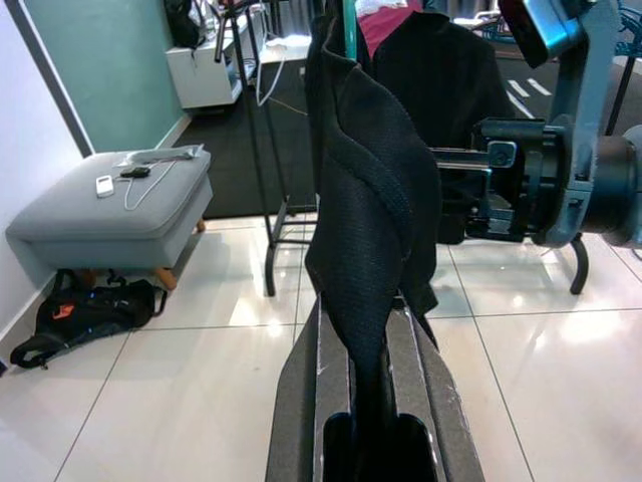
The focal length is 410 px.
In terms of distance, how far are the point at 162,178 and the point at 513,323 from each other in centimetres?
117.4

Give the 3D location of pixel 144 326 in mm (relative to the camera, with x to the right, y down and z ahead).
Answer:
(-550, 268, 1233)

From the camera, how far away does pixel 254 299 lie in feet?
4.243

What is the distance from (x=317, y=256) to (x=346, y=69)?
0.067 meters

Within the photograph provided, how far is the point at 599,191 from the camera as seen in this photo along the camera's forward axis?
179 mm

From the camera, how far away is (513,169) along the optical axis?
18.0cm

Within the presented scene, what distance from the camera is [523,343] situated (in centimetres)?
115.7

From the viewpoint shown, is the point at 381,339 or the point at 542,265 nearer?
the point at 381,339

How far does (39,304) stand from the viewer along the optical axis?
1.240 m

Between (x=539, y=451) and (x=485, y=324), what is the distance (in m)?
0.371

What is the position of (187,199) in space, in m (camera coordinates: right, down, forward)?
(-0.443, -0.127, 1.299)

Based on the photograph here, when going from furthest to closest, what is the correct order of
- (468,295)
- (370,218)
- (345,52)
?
(468,295) > (345,52) > (370,218)

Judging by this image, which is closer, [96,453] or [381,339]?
[381,339]

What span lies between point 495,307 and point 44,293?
4.646 feet

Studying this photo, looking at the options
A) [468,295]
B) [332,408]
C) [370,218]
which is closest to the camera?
[332,408]

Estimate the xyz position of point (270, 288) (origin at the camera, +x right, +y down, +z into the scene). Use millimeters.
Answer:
(-175, 158, 1293)

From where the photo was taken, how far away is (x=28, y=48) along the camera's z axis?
131.0 cm

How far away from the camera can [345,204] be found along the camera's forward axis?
9.1 centimetres

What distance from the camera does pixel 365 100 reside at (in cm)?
11.2

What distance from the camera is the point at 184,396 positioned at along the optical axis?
104.7cm

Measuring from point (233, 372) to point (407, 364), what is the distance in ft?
3.655

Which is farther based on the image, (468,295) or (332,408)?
(468,295)

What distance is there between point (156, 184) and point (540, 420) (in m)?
1.244
